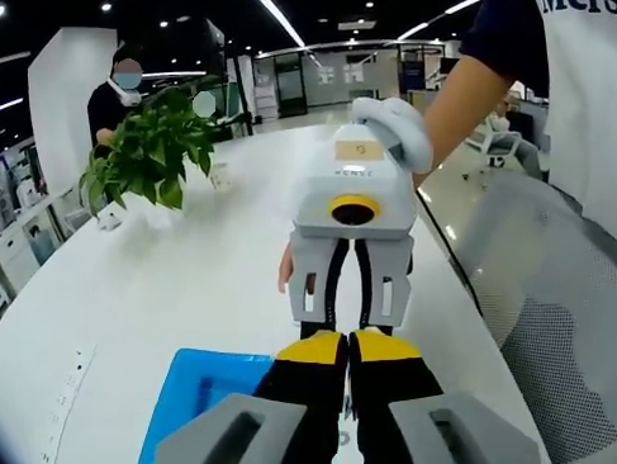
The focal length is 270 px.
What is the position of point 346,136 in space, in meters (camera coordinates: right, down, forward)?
(0.022, -0.057, 0.150)

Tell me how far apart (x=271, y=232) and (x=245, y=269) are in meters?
0.120

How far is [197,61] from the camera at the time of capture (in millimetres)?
4092

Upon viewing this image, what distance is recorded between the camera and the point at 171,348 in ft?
1.025

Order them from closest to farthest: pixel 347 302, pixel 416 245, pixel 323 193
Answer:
pixel 323 193
pixel 347 302
pixel 416 245

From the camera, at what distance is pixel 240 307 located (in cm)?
37.1

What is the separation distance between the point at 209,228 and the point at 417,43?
5946 mm

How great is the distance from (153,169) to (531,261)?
706 mm

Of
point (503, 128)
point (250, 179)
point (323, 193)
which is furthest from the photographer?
point (503, 128)

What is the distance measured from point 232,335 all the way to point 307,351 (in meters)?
0.268

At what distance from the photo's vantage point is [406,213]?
0.150 meters

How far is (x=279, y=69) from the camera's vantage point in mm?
4690

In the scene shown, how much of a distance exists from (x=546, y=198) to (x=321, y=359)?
32.0 centimetres

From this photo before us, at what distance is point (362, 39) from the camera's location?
4.409 metres

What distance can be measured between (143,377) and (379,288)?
1.079 ft

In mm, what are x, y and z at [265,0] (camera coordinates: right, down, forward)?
(-751, -3233, 2689)

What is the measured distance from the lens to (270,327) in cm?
33.2

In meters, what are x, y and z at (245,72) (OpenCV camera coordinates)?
(-1.420, -3.250, 4.730)

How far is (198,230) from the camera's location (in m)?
0.602

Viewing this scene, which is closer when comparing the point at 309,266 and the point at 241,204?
the point at 309,266

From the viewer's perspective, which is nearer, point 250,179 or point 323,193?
point 323,193

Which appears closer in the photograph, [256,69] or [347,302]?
[347,302]

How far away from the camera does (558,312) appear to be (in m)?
0.200
